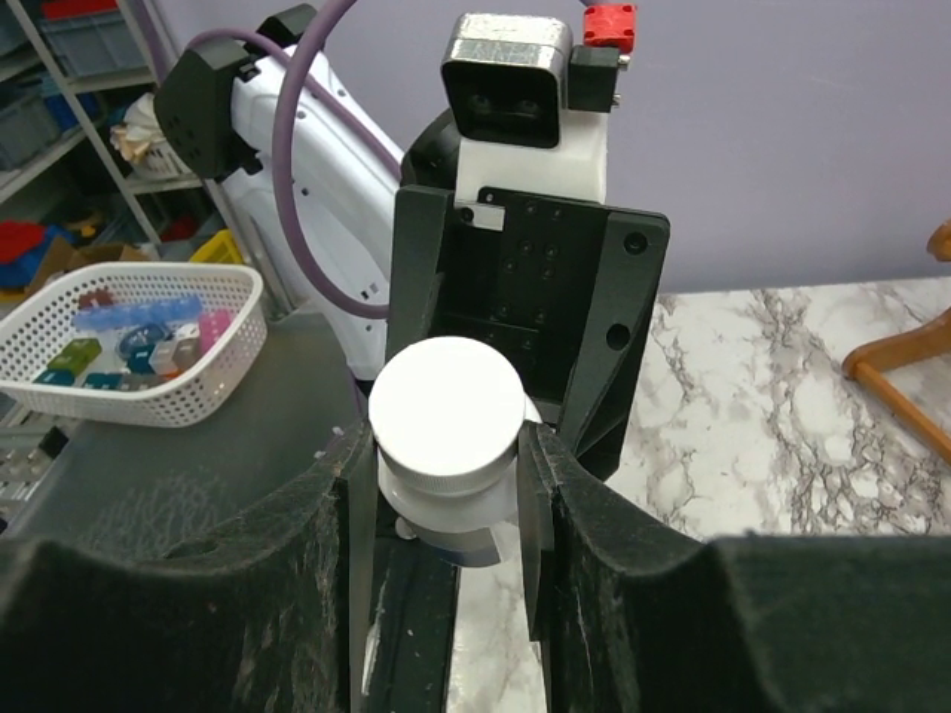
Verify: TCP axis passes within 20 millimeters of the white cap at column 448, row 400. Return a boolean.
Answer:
True
